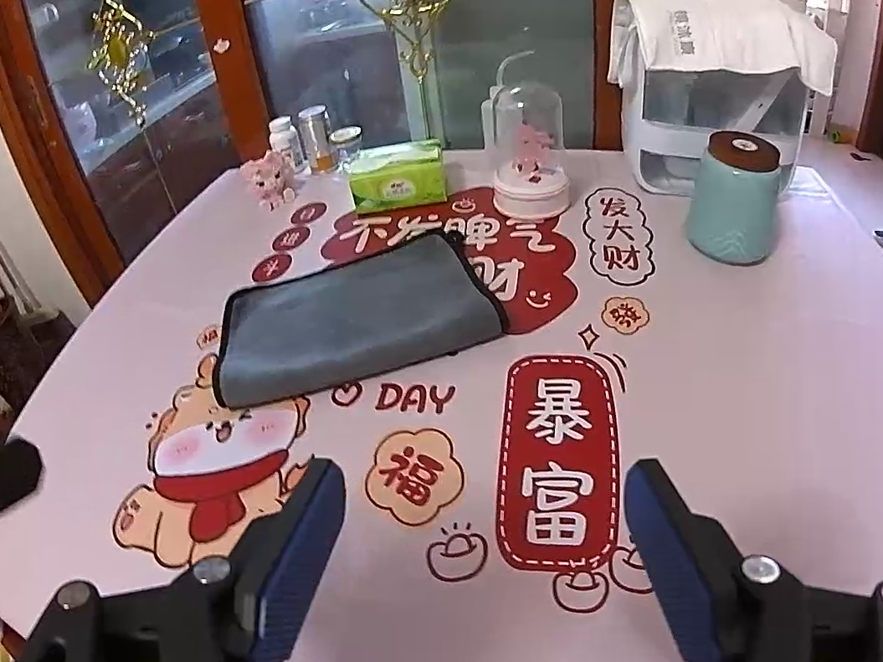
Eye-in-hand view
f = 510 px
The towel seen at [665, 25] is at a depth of 51.1 centimeters.
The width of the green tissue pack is 13.5 centimeters.
